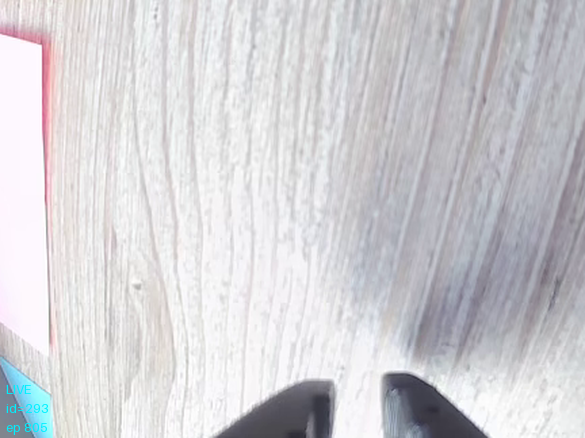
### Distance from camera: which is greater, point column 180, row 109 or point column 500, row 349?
Checking point column 180, row 109 against point column 500, row 349, the farther from the camera turns out to be point column 180, row 109.

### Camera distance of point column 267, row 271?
The camera sees point column 267, row 271 at a depth of 16 centimetres.

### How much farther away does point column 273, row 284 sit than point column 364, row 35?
With point column 364, row 35 set to zero depth, point column 273, row 284 sits at 3 centimetres.

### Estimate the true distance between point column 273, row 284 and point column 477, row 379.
The vector from point column 273, row 284 to point column 477, row 379 has a length of 6 centimetres.

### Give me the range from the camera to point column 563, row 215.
Measured from the camera, point column 563, row 215 is 12 centimetres away.

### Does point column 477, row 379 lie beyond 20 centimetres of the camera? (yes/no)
no

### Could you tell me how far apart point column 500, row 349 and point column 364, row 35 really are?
Measured point to point, point column 500, row 349 and point column 364, row 35 are 8 centimetres apart.

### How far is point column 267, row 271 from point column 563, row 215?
From point column 267, row 271 to point column 563, row 215 it is 8 centimetres.

